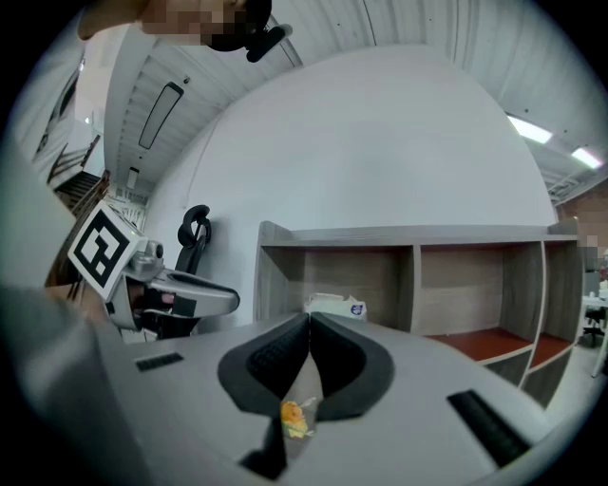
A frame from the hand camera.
1. Depth-wise, which is further back, the spot at (327, 148) or the spot at (414, 266)?
The spot at (327, 148)
2. Depth-wise, which is further back, the spot at (269, 186) or the spot at (280, 111)?
The spot at (280, 111)
3. Depth-wise, which is further back, the spot at (202, 217) or the spot at (412, 199)?
The spot at (202, 217)
